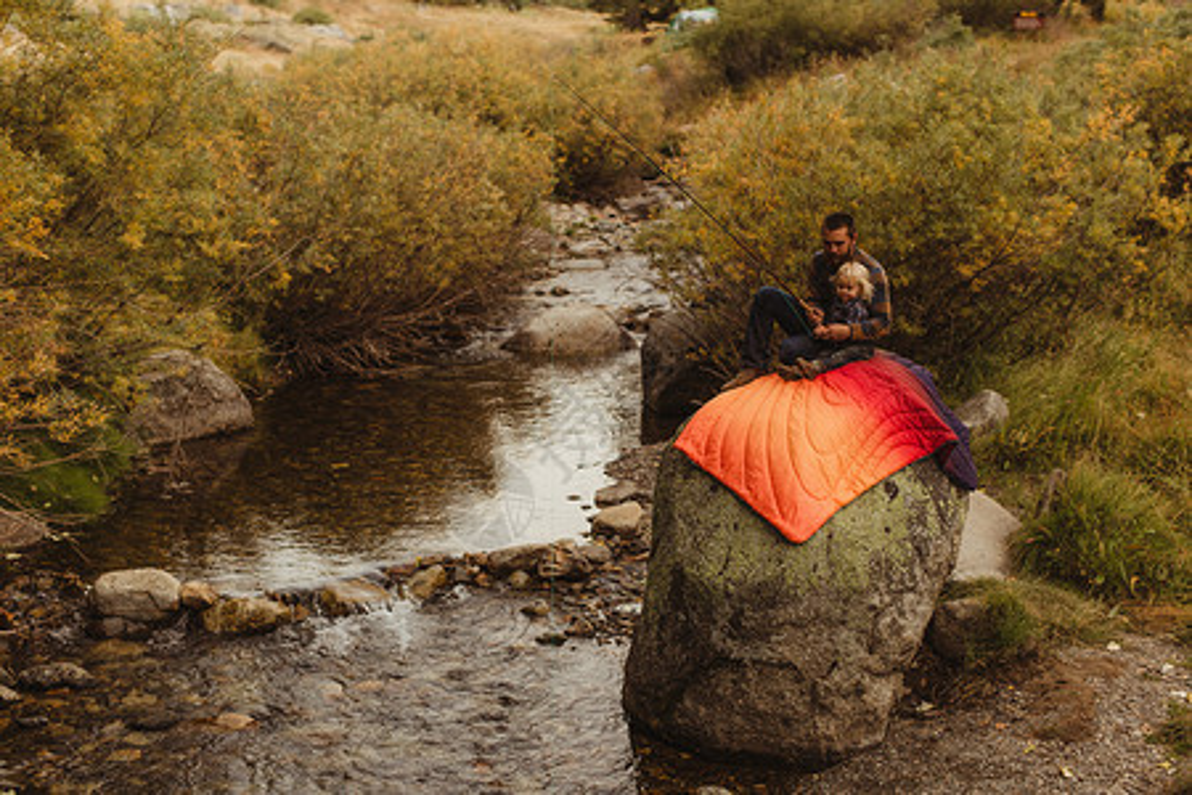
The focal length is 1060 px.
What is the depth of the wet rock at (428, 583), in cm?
825.0
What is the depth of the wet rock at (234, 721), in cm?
636.1
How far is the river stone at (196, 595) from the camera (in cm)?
770.1
